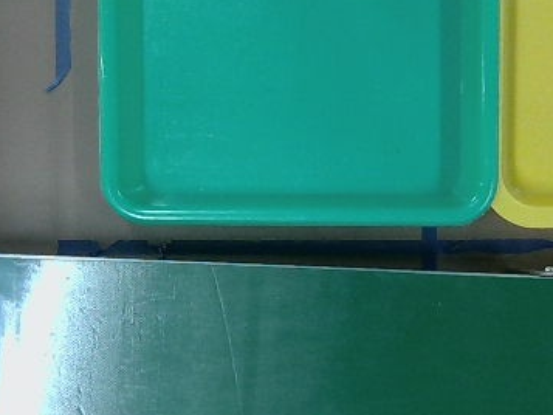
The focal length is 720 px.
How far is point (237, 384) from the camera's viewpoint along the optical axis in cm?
41.8

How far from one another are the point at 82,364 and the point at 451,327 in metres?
0.215

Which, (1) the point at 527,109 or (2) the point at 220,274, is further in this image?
(1) the point at 527,109

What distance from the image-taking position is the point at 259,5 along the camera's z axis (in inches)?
19.24

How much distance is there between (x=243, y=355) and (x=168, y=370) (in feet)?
0.147

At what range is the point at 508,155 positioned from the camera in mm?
474

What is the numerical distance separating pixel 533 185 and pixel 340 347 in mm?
178

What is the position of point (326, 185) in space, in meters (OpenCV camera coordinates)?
(0.033, -0.015, 0.482)

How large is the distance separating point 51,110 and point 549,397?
0.365 m

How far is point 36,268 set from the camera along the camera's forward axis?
428 mm

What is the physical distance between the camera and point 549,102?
1.559 feet

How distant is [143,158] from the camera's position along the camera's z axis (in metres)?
0.491

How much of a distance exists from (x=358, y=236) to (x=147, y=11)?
0.201m

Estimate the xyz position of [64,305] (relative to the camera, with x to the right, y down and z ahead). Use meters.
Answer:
(-0.121, 0.057, 0.427)

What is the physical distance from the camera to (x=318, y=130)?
1.587 feet

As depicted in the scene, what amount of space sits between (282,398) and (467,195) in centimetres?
17.3

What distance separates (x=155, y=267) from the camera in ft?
1.391

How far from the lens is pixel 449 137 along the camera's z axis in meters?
0.474

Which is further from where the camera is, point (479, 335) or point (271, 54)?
point (271, 54)

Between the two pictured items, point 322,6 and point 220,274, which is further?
point 322,6

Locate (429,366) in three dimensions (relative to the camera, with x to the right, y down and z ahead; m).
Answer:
(0.089, 0.093, 0.410)
